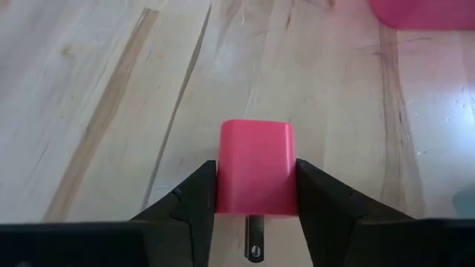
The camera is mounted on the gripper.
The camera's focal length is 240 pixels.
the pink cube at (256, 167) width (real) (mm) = 30
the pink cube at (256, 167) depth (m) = 0.094
